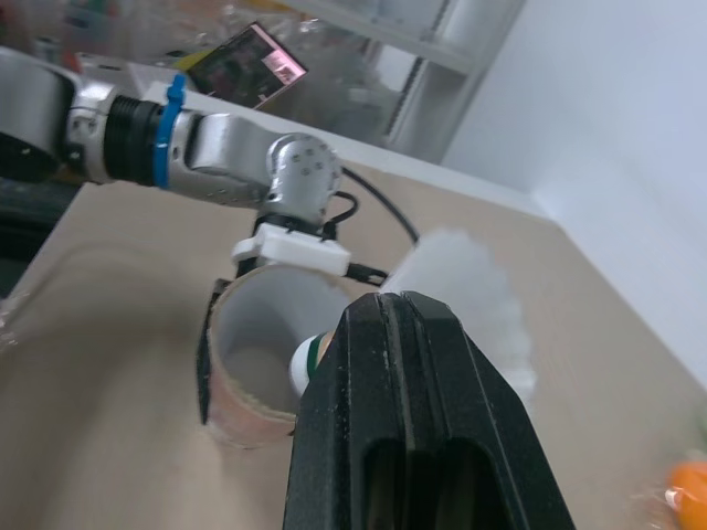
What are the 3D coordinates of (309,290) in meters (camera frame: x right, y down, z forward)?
(-0.023, 0.012, 0.216)

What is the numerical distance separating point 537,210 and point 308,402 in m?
0.892

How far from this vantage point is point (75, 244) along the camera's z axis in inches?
14.10

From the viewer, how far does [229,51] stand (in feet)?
3.311

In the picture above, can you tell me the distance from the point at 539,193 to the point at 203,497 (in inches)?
33.11

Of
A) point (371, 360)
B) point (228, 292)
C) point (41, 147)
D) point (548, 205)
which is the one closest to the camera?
point (371, 360)

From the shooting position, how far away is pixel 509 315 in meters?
0.132

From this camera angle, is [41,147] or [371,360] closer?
[371,360]

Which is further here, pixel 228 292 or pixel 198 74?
pixel 198 74

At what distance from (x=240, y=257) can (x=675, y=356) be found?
622 millimetres

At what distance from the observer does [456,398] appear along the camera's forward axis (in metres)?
0.062

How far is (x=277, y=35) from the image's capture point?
4.152 ft

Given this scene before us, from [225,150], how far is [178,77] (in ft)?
0.196

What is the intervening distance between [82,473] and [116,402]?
46 mm

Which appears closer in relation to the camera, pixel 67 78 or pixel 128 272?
pixel 67 78

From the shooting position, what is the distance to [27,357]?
0.273 metres

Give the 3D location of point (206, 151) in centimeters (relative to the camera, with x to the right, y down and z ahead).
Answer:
(-9.6, -7.4, 27.5)

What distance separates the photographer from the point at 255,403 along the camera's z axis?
0.591 feet

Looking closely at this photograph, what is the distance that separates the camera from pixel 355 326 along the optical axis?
7.4cm

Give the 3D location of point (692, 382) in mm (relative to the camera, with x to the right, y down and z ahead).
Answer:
(447, 153, 569)

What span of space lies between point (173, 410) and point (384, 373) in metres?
0.260

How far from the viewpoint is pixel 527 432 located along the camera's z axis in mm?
61

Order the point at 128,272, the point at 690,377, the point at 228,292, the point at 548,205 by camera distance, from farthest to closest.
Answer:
1. the point at 548,205
2. the point at 690,377
3. the point at 128,272
4. the point at 228,292
